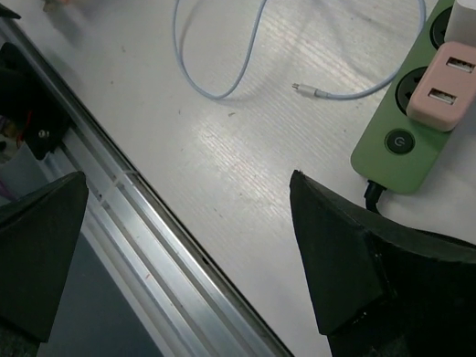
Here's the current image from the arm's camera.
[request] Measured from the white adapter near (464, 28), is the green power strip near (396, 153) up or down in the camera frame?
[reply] down
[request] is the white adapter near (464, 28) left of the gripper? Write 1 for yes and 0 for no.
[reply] 0
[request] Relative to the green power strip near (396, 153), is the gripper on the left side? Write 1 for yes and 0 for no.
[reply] 1
